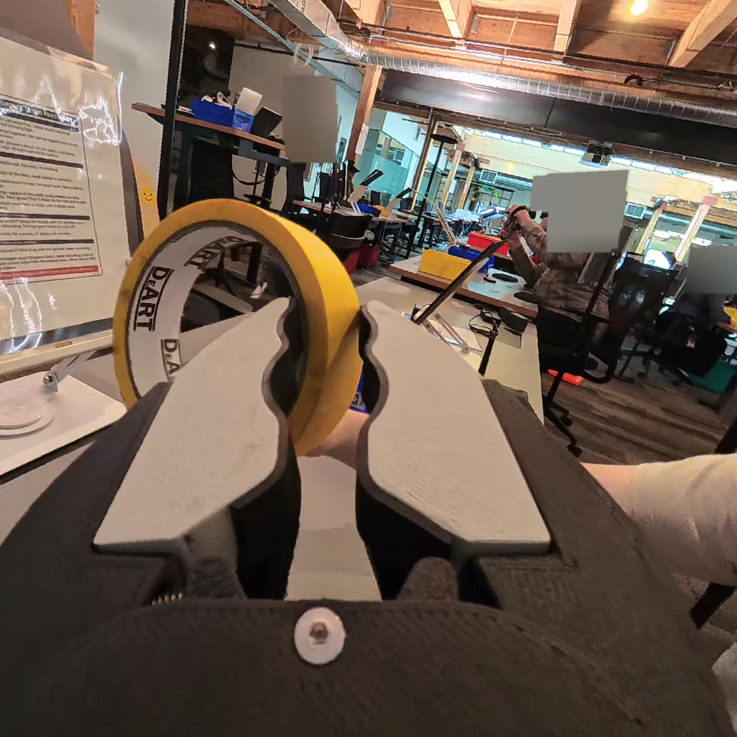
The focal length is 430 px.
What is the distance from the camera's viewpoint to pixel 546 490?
0.076m

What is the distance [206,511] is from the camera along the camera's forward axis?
67 millimetres

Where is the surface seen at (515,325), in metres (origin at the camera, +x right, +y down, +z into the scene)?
(0.610, -0.192, 1.870)

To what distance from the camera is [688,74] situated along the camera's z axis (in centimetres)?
496.6

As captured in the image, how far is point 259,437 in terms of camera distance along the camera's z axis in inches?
3.15

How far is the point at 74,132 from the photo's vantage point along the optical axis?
43.4cm

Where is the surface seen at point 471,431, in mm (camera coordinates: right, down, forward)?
(19, 11, 85)

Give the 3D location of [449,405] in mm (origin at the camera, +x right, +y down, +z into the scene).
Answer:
(16, 7, 91)

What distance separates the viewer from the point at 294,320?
0.120 metres

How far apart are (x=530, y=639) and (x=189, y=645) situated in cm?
3.9

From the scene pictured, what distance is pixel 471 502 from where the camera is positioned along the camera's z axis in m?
0.073

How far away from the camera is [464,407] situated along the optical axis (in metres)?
0.091

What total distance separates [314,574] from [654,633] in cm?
44.9

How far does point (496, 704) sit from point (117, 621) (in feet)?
0.140

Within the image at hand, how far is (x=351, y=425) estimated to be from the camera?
42.5cm
